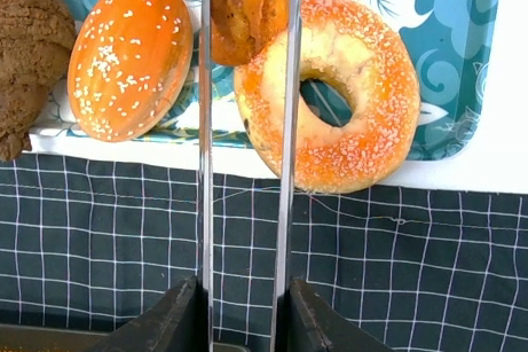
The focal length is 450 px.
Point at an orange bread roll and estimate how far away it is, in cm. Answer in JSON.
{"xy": [132, 53], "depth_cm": 20.4}
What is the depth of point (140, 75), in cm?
20.8
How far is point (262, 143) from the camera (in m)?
0.21
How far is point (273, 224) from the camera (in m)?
0.26
